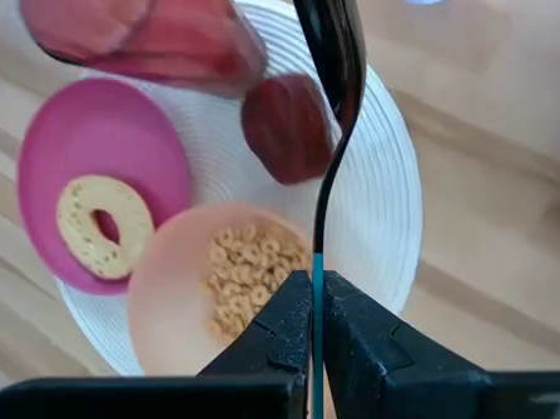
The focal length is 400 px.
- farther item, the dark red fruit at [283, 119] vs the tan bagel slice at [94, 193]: tan bagel slice
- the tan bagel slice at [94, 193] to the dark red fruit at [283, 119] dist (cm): 21.7
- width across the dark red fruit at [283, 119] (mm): 57
